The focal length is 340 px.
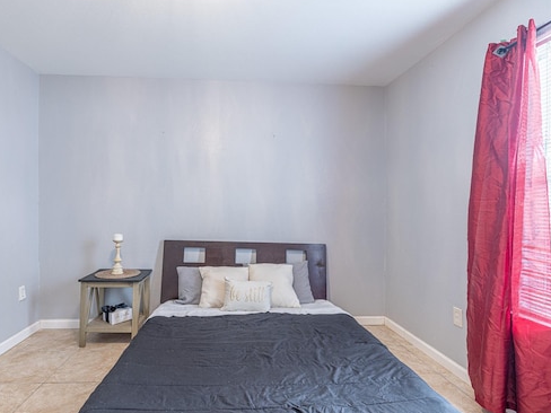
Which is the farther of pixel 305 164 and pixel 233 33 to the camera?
pixel 305 164

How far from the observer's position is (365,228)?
141 inches

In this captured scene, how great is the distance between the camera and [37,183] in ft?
10.3

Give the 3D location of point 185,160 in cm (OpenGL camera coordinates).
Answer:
(-91, 46, -334)

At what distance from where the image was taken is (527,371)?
1.86 m

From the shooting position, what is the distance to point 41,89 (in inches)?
125

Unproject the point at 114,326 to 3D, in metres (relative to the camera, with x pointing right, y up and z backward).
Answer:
(-1.41, -1.05, -2.83)

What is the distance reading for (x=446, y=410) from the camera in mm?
1453

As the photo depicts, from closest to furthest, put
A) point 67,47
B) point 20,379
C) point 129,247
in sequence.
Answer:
point 20,379, point 67,47, point 129,247

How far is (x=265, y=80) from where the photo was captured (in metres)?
3.44

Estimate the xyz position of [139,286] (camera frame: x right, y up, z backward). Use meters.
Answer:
(-1.21, -0.71, -2.90)

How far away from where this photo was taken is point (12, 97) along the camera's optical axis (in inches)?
109

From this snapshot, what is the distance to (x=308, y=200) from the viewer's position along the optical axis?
11.5 ft

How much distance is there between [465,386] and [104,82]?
3937 millimetres

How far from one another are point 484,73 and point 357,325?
1.79m

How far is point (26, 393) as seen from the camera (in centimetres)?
204

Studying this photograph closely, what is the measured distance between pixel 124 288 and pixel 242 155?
5.77 ft

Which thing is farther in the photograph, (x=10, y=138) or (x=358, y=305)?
(x=358, y=305)

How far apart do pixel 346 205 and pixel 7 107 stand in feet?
10.6

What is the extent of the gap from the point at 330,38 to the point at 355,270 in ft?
7.14

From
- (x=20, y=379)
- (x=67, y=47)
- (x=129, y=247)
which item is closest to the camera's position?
(x=20, y=379)

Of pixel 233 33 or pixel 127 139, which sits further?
pixel 127 139

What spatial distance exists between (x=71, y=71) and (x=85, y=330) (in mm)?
2408
